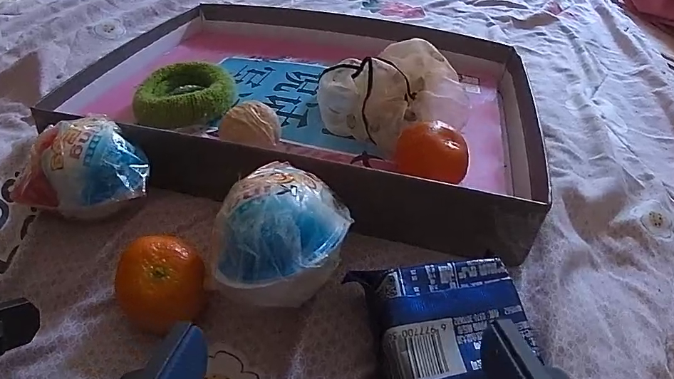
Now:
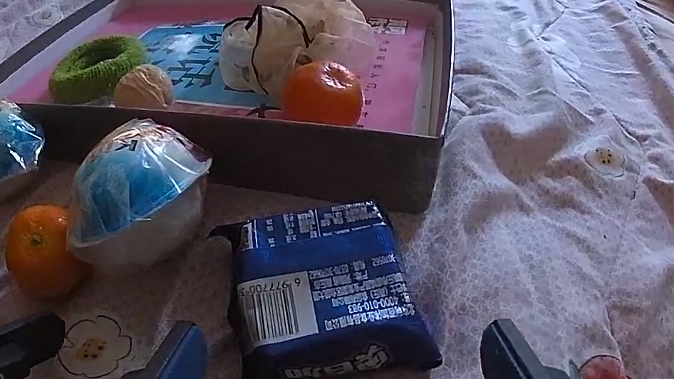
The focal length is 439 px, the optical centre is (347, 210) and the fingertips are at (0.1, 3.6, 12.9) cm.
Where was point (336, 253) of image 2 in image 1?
[474, 303]
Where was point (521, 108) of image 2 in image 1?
[586, 172]
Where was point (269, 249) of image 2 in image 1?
[415, 297]
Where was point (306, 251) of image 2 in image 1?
[447, 300]
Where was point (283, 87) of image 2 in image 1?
[395, 140]
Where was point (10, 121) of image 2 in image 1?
[115, 141]
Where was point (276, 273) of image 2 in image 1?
[423, 319]
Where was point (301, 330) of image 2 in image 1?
[450, 370]
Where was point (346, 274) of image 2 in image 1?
[483, 321]
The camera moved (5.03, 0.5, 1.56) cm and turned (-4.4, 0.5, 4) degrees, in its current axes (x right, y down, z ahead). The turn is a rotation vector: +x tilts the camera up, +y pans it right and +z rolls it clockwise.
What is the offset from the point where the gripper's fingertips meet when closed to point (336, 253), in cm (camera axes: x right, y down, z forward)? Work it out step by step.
Same point in image 1: (474, 303)
Lens distortion: small
Corrected for the turn = (474, 303) rotated by (4.4, -0.5, -4) degrees = (473, 259)
Disparity in x = 473 - 336 = 137 px
Pixels from centre = 473 - 347 = 126 px
Depth = (focal length * move right - pixels from centre * move ahead) / disparity = (439 * 5.03 - 126 * 1.56) / 137 = (2208.17 - 196.56) / 137 = 2011.61 / 137 = 14.7 cm
Right of the camera = (x - centre x) * depth / focal length = (336 - 347) * 14.7 / 439 = -0.4 cm
Down from the camera = (y - centre y) * depth / focal length = (253 - 210) * 14.7 / 439 = 1.4 cm
Offset = (right, down, depth) - fingertips = (-0.4, 1.4, 14.7) - (0.1, 3.6, 12.9) = (-0.5, -2.2, 1.8) cm
If I closed now, would that point be between the fingertips? no
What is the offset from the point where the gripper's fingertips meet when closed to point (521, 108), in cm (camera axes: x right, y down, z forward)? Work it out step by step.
Same point in image 1: (586, 172)
Lens distortion: too large to triangulate
Depth by eye ~ 24.3 cm
Right of the camera ~ 10.5 cm
Down from the camera ~ -6.1 cm
Offset = (right, down, depth) - fingertips = (10.5, -6.1, 24.3) - (0.1, 3.6, 12.9) = (10.4, -9.7, 11.4) cm
If I closed now, would that point be between the fingertips? no
